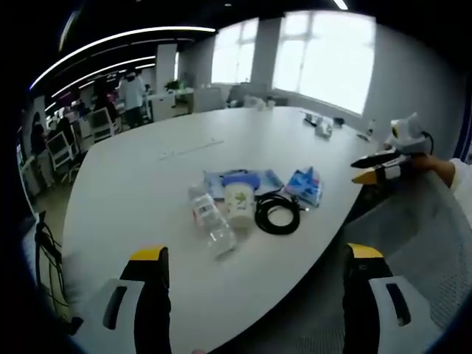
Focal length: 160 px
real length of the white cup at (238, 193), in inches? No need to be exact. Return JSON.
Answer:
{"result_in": 4}
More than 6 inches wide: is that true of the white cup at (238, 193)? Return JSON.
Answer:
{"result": false}
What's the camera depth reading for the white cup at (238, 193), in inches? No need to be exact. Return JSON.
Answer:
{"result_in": 13}
